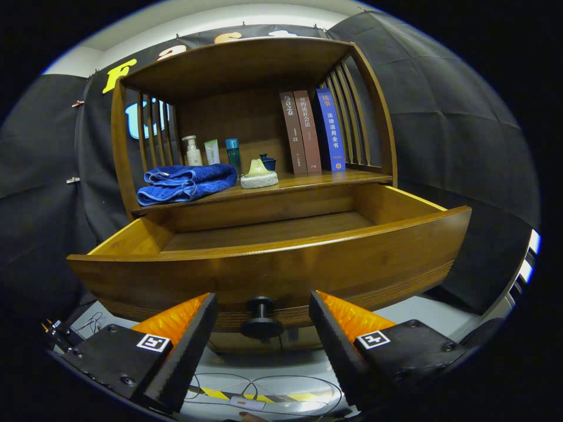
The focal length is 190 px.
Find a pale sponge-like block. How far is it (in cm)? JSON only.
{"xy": [259, 174], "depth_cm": 35.8}
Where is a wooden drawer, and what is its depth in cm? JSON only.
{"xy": [270, 266], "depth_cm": 13.9}
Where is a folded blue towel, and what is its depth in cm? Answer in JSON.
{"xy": [185, 181], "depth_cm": 33.8}
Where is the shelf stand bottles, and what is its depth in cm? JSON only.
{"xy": [192, 152], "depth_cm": 53.1}
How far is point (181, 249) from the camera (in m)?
0.400
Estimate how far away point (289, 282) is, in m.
0.144
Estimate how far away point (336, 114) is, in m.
0.451
